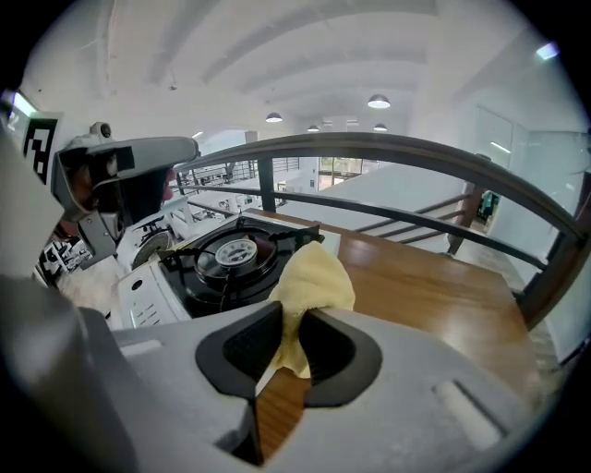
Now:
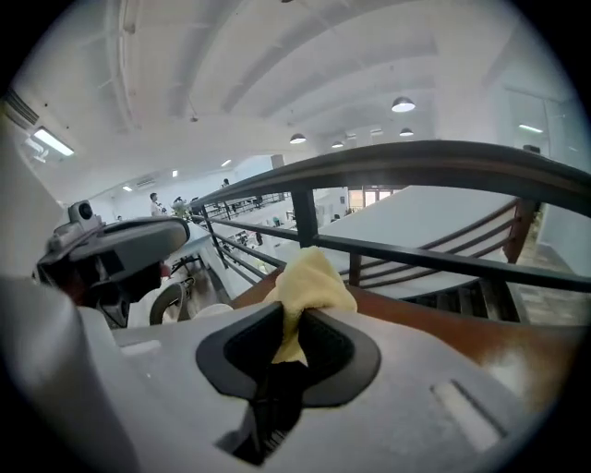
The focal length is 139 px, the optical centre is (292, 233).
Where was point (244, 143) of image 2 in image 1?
[219, 116]
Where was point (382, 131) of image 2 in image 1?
[358, 123]
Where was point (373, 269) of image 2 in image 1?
hidden
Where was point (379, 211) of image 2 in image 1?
[338, 192]
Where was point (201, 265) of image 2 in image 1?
[171, 235]
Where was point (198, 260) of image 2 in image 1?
[167, 230]
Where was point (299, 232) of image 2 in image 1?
[262, 188]
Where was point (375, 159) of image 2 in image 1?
[305, 141]
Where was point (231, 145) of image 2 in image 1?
[206, 117]
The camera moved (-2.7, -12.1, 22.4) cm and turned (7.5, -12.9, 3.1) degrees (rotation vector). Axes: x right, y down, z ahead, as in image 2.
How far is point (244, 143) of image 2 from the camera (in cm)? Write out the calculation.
In image 1: (219, 116)
Lens distortion: too large to triangulate
Estimated depth: about 426.7 cm
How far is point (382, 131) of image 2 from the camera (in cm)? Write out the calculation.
In image 1: (358, 123)
Lens distortion: too large to triangulate
Estimated depth: about 398.1 cm
